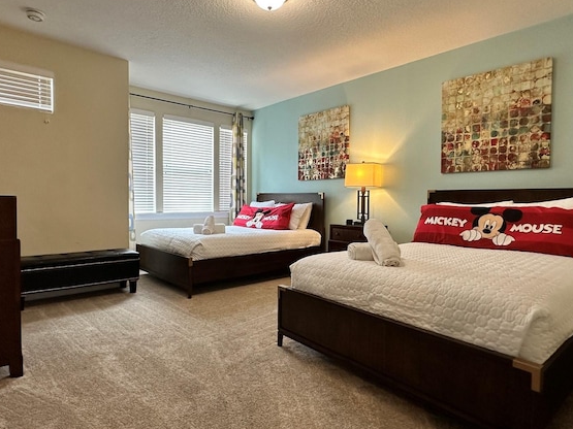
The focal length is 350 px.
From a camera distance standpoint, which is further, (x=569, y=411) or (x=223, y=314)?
(x=223, y=314)

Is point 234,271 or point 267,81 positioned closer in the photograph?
point 234,271

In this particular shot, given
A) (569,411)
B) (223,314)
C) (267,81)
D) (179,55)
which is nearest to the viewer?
(569,411)

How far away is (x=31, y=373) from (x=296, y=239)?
10.1 feet

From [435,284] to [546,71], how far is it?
263cm

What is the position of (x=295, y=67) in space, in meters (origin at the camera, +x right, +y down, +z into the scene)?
(0.11, -1.80, 4.22)

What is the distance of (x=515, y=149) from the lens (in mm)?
3251

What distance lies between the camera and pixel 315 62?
406cm

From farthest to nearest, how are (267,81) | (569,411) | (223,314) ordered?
1. (267,81)
2. (223,314)
3. (569,411)

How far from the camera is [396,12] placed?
2.92 meters

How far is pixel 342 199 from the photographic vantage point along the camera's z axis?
15.9 feet

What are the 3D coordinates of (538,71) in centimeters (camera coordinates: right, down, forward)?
(226, -128, 308)

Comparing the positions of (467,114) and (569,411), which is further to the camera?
(467,114)

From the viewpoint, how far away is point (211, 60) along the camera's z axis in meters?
4.02

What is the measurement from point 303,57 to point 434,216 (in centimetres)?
226

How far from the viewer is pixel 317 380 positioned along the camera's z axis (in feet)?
6.64

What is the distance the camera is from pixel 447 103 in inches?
146

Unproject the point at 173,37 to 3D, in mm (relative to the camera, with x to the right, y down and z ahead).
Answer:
(-1121, -1765, 3457)

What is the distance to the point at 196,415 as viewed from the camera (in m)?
1.69

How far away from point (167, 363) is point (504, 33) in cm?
404

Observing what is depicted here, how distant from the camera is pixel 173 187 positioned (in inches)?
219

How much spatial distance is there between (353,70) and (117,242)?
3.57 metres

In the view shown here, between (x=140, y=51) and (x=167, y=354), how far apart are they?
3.19 meters
